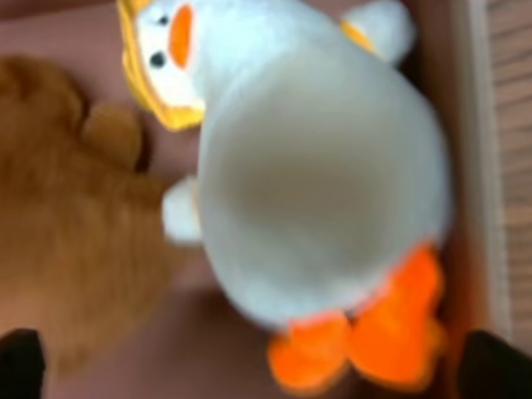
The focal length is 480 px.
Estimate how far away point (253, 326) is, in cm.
20.2
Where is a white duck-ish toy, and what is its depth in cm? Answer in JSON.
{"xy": [313, 206], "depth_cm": 12.2}
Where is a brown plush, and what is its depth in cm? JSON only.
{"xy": [8, 206], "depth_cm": 12.9}
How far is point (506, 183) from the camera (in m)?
0.18
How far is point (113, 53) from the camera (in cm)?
19.6
